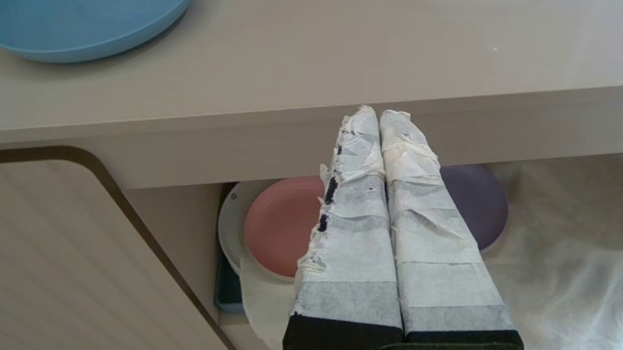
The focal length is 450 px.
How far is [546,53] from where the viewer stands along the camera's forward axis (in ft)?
1.159

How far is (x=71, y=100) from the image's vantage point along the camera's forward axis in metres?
0.362

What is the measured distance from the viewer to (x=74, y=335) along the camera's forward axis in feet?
2.209

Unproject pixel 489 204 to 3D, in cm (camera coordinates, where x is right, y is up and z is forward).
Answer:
(30.1, -5.0, 73.2)

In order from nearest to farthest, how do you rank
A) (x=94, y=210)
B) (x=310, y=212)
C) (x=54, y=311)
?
(x=94, y=210) → (x=54, y=311) → (x=310, y=212)

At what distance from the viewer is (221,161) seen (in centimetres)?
38.4

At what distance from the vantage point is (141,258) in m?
0.504

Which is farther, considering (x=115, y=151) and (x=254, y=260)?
(x=254, y=260)

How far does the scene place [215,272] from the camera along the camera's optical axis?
0.725m

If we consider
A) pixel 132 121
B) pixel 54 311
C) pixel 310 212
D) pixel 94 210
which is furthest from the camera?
pixel 310 212

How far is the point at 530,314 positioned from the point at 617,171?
0.984ft

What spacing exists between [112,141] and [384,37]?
0.796ft

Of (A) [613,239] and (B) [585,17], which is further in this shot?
(A) [613,239]

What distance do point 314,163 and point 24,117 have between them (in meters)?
0.230

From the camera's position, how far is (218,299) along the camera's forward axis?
716 mm

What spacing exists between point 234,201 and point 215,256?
0.101 metres

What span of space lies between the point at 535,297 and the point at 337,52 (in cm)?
53.9

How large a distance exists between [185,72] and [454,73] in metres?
0.220

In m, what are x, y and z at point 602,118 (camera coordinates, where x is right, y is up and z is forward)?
(0.242, 0.047, 0.350)

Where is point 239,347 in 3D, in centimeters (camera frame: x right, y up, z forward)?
(-12.4, -30.0, 79.8)

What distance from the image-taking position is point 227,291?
720mm

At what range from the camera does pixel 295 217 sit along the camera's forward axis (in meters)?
0.761
